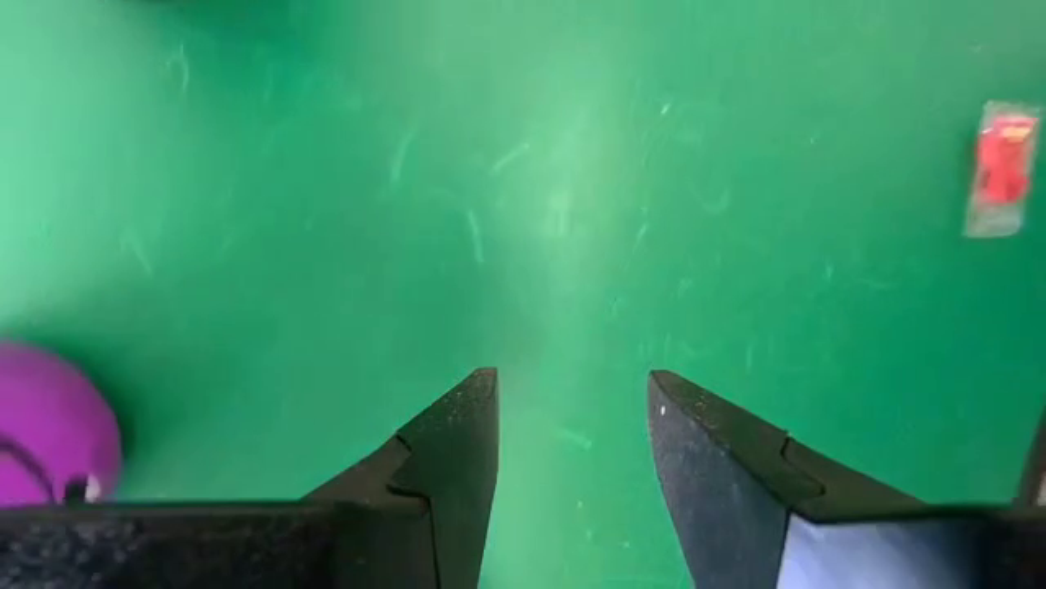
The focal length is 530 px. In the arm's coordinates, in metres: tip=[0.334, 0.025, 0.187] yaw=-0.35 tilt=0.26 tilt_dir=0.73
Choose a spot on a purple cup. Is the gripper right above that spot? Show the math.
Purple cup: at (59, 432)
Where the gripper would land: (504, 294)
Error right in the image ≈ -0.194 m
Error up in the image ≈ -0.049 m
Image right, in the arm's axes = (cos(yaw), sin(yaw)) = (cos(-0.35), sin(-0.35)) = (0.939, -0.343)
Image up, in the arm's axes = (-sin(yaw), cos(yaw)) = (0.343, 0.939)
Move = error right * image right + error up * image up = -0.194 * (0.939, -0.343) + (-0.049) * (0.343, 0.939) = (-0.199, 0.021) m
Goal = tip + move = (0.334, 0.025) + (-0.199, 0.021) = (0.135, 0.046) m
Distance to move = sqrt((-0.199)^2 + 0.021^2) = 0.200 m
Lined up (within 0.02 m)? 0.200 >= 0.02, so no
